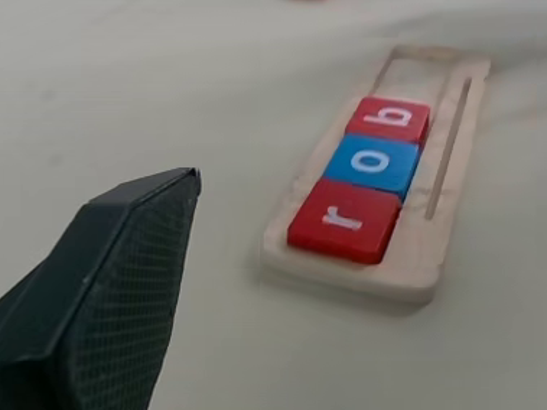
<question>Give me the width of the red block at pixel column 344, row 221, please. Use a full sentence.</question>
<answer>The red block at pixel column 344, row 221 measures 31 millimeters across.</answer>
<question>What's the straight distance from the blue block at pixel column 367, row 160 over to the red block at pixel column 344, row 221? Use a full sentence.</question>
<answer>The blue block at pixel column 367, row 160 and the red block at pixel column 344, row 221 sit about 34 millimeters from each other.</answer>
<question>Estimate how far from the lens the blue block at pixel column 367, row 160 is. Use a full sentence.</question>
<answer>The scene depth at the blue block at pixel column 367, row 160 is 206 millimeters.</answer>
